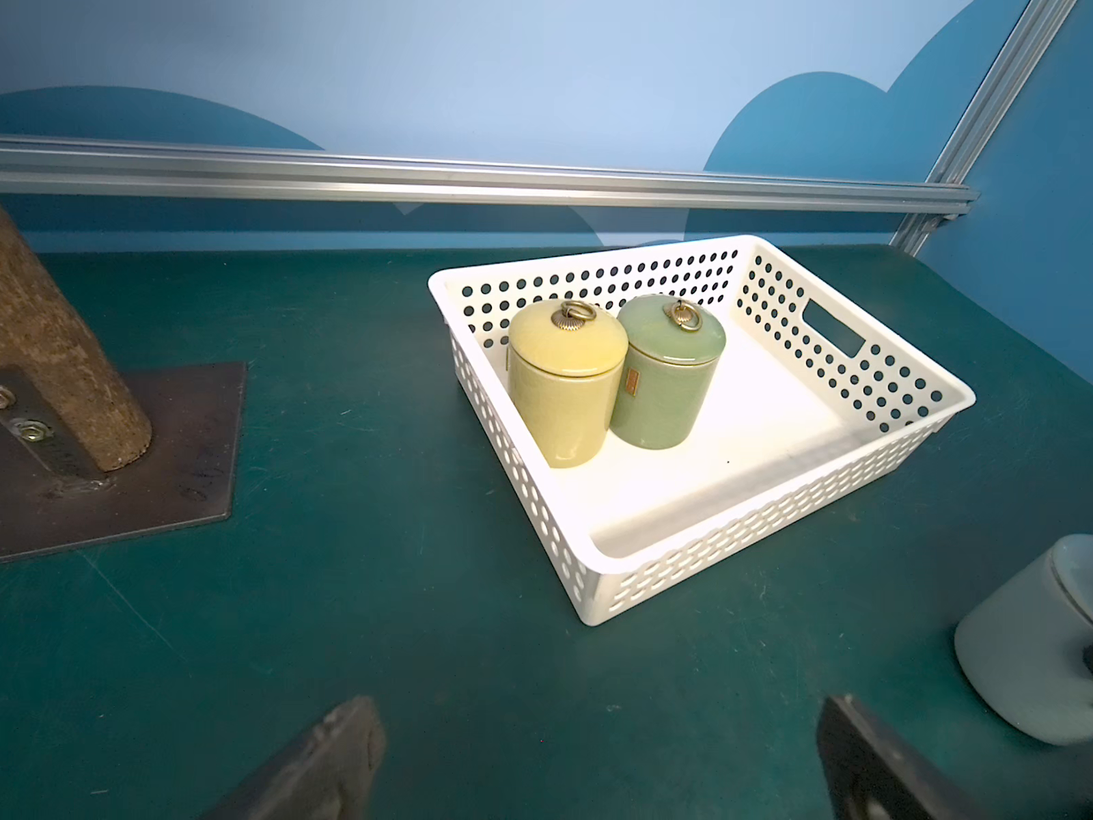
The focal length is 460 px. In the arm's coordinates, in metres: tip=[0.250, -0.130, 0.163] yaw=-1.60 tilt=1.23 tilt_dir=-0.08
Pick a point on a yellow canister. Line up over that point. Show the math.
Yellow canister: pixel (565, 354)
Spot straight below the gripper: (548, 814)
Offset right in the image ≈ -0.012 m (measured parallel to the ground, though from here the point appears right of the landing spot)
Offset up in the image ≈ 0.196 m
Image right, in the arm's axes = (cos(yaw), sin(yaw)) = (cos(-1.60), sin(-1.60)) = (-0.029, -1.000)
Image up, in the arm's axes = (-sin(yaw), cos(yaw)) = (1.000, -0.029)
Move = offset right · image right + offset up · image up = -0.012 · (-0.029, -1.000) + 0.196 · (1.000, -0.029) = (0.196, 0.006) m
New position = tip + move = (0.250, -0.130) + (0.196, 0.006) = (0.446, -0.124) m
Distance to move = √(0.196² + 0.006²) = 0.196 m
Already lined up (within 0.02 m)? 0.196 ≥ 0.02, so no
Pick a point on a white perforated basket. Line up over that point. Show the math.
White perforated basket: pixel (639, 516)
Spot straight below the gripper: (548, 814)
Offset right in the image ≈ 0.050 m
Offset up in the image ≈ 0.153 m
Image right, in the arm's axes = (cos(yaw), sin(yaw)) = (cos(-1.60), sin(-1.60)) = (-0.029, -1.000)
Image up, in the arm's axes = (-sin(yaw), cos(yaw)) = (1.000, -0.029)
Move = offset right · image right + offset up · image up = 0.050 · (-0.029, -1.000) + 0.153 · (1.000, -0.029) = (0.152, -0.054) m
New position = tip + move = (0.250, -0.130) + (0.152, -0.054) = (0.402, -0.184) m
Distance to move = √(0.152² + (-0.054)²) = 0.161 m
Already lined up (within 0.02 m)? 0.161 ≥ 0.02, so no
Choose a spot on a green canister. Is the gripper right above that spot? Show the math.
Green canister: pixel (675, 331)
Spot straight below the gripper: (548, 814)
Offset right in the image ≈ 0.059 m
Offset up in the image ≈ 0.231 m
Image right, in the arm's axes = (cos(yaw), sin(yaw)) = (cos(-1.60), sin(-1.60)) = (-0.029, -1.000)
Image up, in the arm's axes = (-sin(yaw), cos(yaw)) = (1.000, -0.029)
Move = offset right · image right + offset up · image up = 0.059 · (-0.029, -1.000) + 0.231 · (1.000, -0.029) = (0.229, -0.066) m
New position = tip + move = (0.250, -0.130) + (0.229, -0.066) = (0.479, -0.196) m
Distance to move = √(0.229² + (-0.066)²) = 0.238 m
Lined up (within 0.02 m)? 0.238 ≥ 0.02, so no
